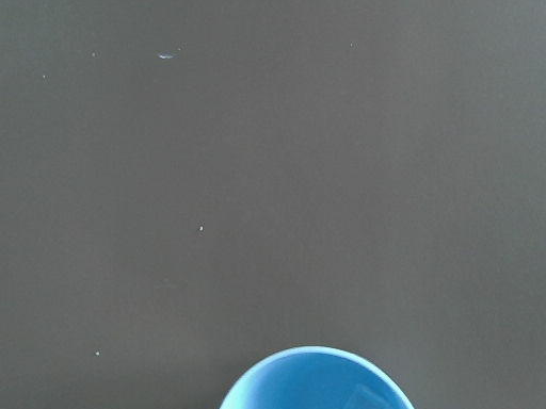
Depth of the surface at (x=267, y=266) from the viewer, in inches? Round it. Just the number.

11

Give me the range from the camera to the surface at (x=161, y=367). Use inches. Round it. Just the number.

11

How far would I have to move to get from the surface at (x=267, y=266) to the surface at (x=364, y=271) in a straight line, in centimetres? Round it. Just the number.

5

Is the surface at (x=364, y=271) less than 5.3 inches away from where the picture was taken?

no

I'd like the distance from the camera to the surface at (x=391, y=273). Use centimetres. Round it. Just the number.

25

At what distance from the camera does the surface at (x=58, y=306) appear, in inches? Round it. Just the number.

12

